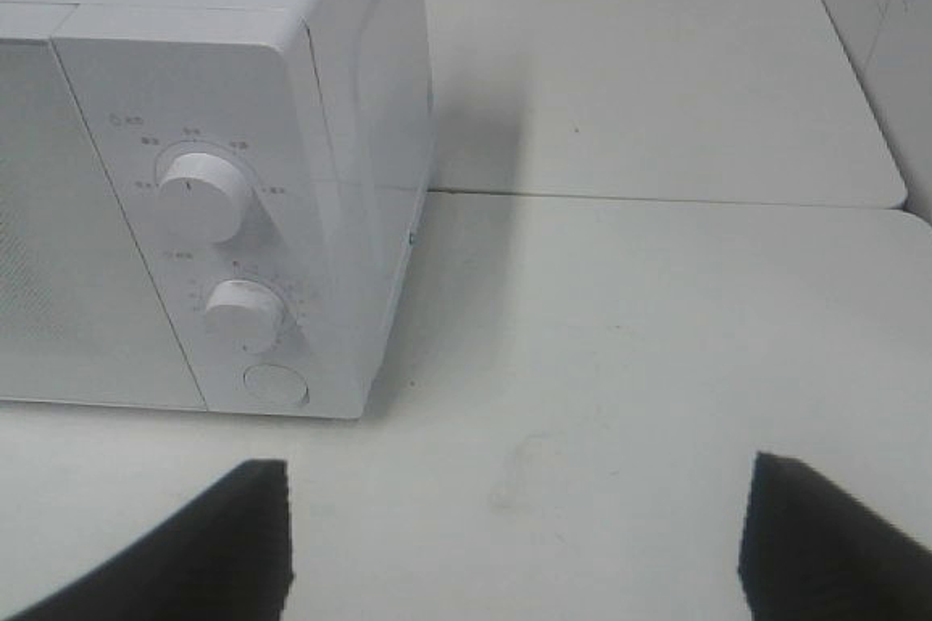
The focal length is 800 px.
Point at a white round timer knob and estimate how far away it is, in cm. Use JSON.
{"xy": [245, 313], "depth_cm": 39.3}
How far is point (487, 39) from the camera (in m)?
0.841
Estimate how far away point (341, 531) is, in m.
0.441
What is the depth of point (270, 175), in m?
0.355
